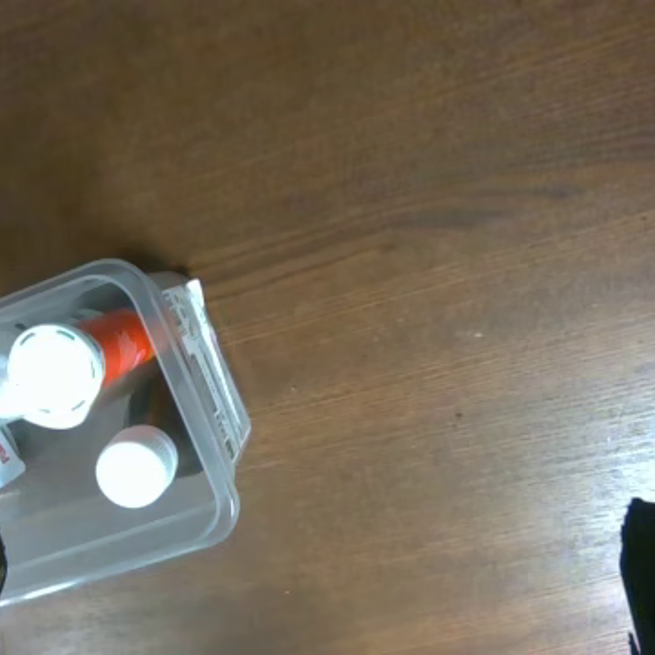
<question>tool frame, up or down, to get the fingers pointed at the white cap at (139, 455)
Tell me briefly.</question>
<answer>Move down.</answer>
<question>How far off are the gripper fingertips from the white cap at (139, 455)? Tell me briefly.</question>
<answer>roughly 158 millimeters</answer>
